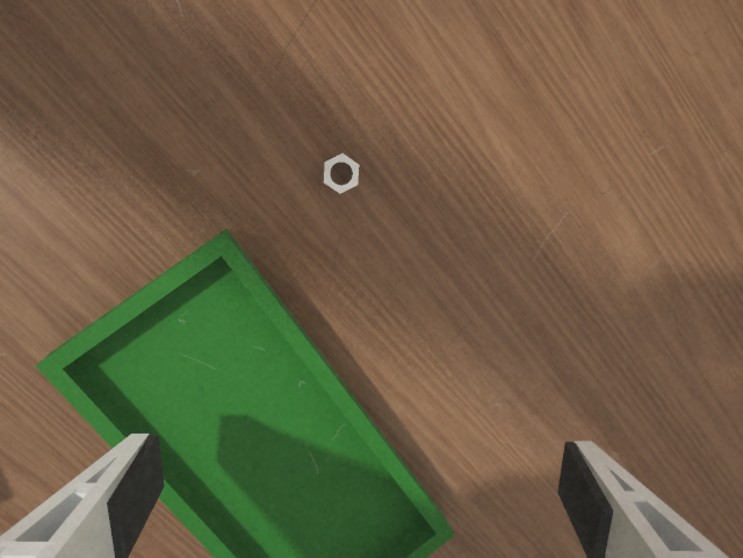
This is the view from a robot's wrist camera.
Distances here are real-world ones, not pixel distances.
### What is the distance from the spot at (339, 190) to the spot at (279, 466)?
0.08 m

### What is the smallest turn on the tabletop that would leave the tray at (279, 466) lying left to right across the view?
56°

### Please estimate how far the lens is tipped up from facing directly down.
16°

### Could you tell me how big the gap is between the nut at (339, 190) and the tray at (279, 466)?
0.03 m

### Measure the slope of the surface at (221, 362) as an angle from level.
0°

